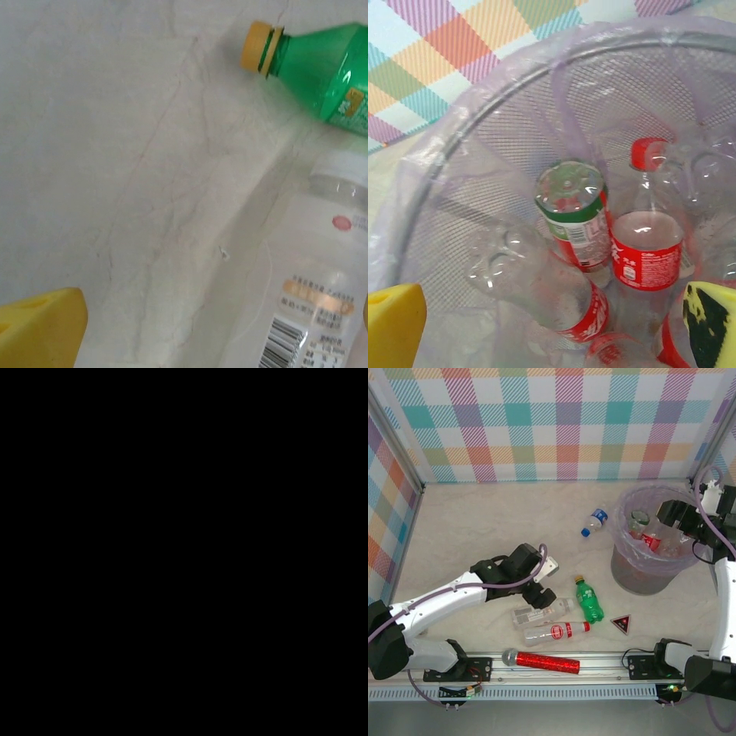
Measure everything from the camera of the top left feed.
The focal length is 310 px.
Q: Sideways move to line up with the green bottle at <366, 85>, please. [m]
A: My estimate is 0.078 m to the right.
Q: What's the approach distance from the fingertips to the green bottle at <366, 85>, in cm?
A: I'd say 10.4 cm.
